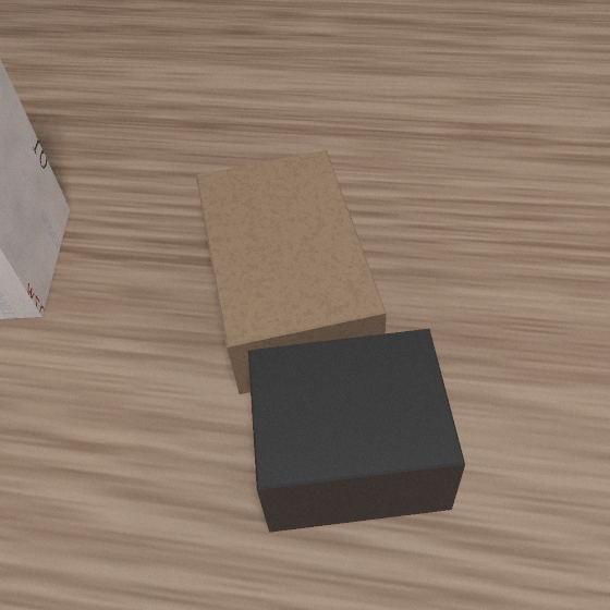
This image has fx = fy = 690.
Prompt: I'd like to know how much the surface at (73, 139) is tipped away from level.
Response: About 0 deg.

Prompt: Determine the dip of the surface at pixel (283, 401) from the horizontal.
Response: About 0 deg.

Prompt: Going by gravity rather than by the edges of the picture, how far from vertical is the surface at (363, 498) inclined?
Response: About 0 deg.

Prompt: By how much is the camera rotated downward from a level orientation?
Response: About 53 deg.

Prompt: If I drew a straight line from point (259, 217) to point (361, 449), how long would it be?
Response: About 13.0 cm.

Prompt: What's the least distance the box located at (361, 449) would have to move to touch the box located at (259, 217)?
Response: About 0.7 cm.

